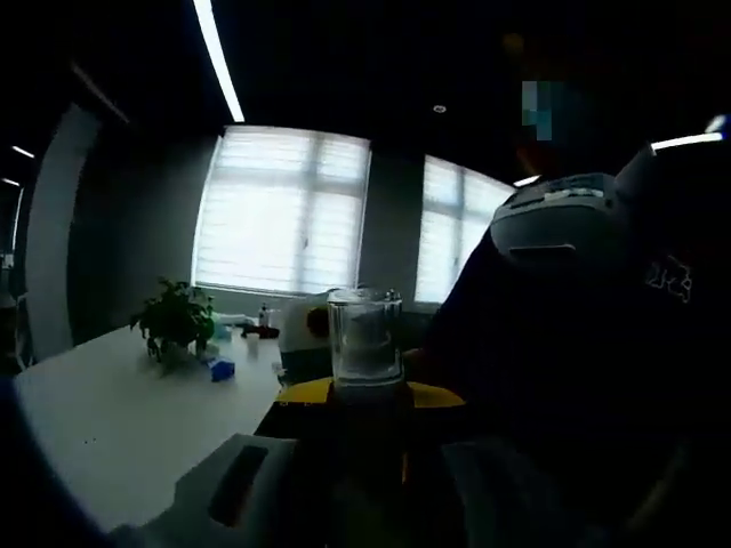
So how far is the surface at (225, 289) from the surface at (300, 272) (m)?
Approximately 0.82 m.
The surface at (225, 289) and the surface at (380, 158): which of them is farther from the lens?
The surface at (380, 158) lies farther out.
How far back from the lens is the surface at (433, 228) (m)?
I'd say 2.74 m.
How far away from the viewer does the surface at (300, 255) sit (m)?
Looks like 2.37 m.
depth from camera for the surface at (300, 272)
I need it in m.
The surface at (300, 272) sits about 2.38 m away.
